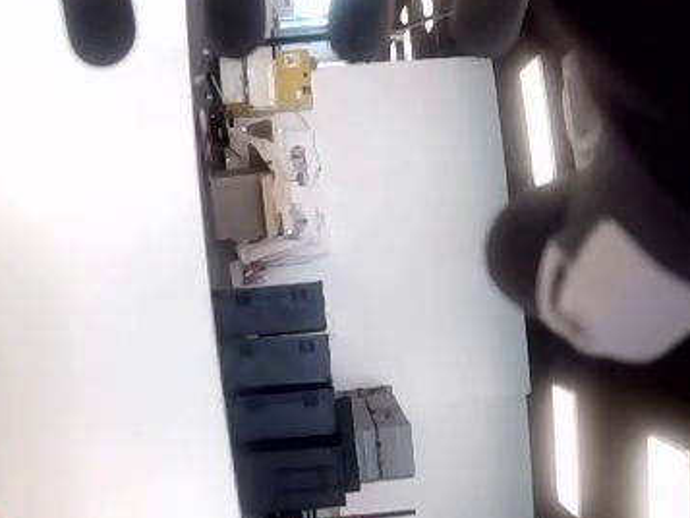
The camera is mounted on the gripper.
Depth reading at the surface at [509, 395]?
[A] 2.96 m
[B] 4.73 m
[B]
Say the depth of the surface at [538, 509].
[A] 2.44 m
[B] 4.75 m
[B]
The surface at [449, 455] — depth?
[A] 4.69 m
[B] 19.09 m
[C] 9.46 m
[A]
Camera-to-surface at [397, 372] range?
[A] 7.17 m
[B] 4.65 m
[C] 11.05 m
[B]
